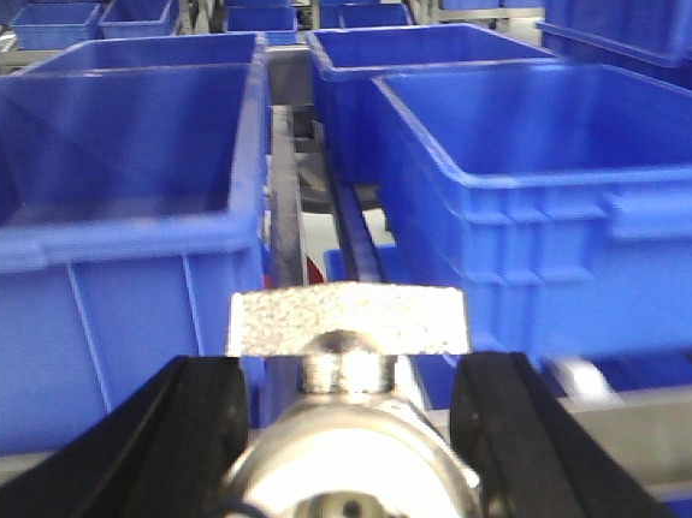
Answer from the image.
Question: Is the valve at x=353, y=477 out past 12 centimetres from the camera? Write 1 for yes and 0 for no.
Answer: 0

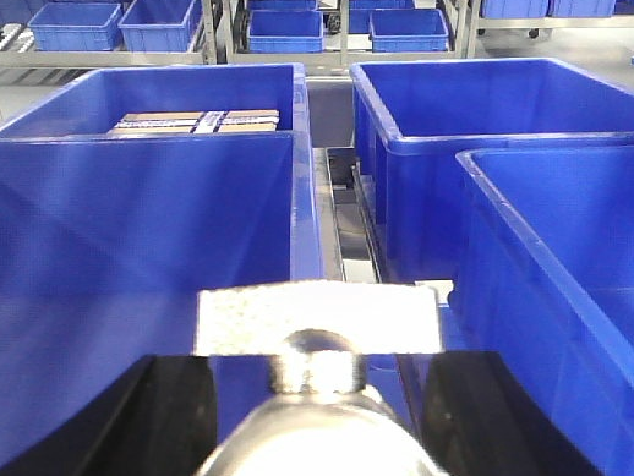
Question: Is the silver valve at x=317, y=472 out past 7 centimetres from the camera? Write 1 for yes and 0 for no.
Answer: 1

